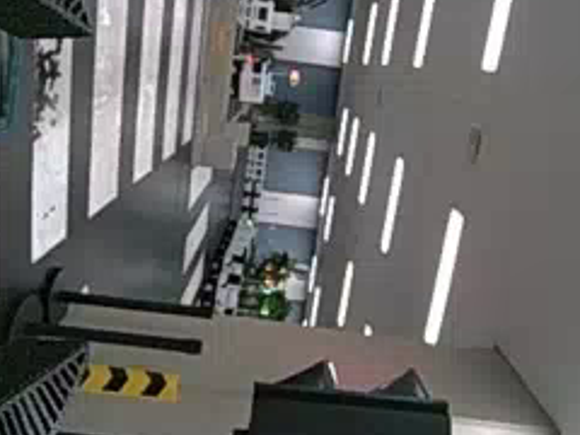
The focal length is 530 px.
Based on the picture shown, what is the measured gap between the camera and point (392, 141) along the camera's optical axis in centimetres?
729.5

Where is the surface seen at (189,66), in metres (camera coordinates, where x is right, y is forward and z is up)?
(-1.105, 5.693, 1.671)

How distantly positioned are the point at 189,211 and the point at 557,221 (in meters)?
4.998

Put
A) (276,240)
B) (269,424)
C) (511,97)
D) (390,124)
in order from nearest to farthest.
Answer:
(269,424), (511,97), (390,124), (276,240)

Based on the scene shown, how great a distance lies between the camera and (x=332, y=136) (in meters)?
14.160

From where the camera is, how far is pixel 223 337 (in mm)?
3137

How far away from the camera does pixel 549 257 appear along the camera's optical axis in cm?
290.8

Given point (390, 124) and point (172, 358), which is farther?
point (390, 124)

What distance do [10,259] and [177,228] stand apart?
3.989 meters

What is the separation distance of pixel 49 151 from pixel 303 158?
12092 millimetres

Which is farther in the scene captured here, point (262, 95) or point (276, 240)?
point (276, 240)

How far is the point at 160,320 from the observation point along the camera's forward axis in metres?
3.359

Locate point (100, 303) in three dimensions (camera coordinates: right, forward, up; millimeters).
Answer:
(-1051, 2925, -473)

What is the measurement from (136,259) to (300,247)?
34.011 ft

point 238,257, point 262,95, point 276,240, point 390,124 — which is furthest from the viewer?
point 276,240

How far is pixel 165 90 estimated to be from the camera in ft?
15.660

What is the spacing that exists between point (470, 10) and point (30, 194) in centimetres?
406.4

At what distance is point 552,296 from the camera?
2831 mm

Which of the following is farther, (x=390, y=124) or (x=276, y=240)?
(x=276, y=240)

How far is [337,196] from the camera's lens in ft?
39.189

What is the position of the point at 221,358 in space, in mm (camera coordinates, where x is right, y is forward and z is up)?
(-376, 2906, -770)

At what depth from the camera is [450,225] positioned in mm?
4446

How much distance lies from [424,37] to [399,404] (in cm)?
522.0
